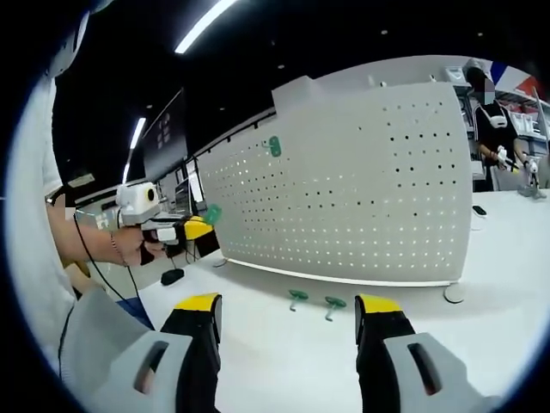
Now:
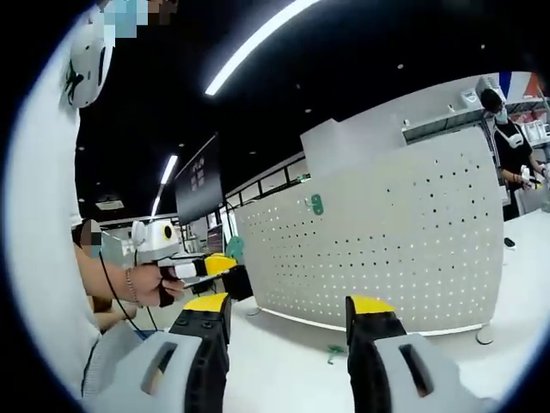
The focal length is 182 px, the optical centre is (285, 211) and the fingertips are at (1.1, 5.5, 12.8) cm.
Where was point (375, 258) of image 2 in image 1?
[338, 203]
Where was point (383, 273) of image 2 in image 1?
[345, 217]
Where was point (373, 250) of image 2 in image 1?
[336, 196]
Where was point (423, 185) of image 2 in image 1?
[389, 131]
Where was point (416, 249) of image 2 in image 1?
[380, 194]
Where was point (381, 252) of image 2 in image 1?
[344, 197]
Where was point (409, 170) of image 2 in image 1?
[375, 114]
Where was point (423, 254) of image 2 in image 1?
[387, 200]
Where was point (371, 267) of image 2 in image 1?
[334, 211]
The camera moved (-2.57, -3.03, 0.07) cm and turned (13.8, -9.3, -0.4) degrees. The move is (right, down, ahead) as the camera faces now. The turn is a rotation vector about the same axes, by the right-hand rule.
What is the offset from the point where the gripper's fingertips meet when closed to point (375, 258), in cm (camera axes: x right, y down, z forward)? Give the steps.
In image 1: (338, 203)
Lens distortion: too large to triangulate
Depth by eye ~ 31.0 cm
Right of the camera ~ 17.1 cm
Down from the camera ~ 8.9 cm
Offset = (right, down, depth) - fingertips = (17.1, 8.9, 31.0) - (1.1, 5.5, 12.8) = (16.0, 3.4, 18.2) cm
Between the fingers? no
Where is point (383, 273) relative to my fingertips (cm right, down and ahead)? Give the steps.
In image 1: (345, 217)
Lens distortion: too large to triangulate
Depth by eye ~ 29.8 cm
Right of the camera ~ 18.7 cm
Down from the camera ~ 11.7 cm
Offset = (right, down, depth) - fingertips = (18.7, 11.7, 29.8) - (1.1, 5.5, 12.8) = (17.6, 6.2, 17.0) cm
Between the fingers? no
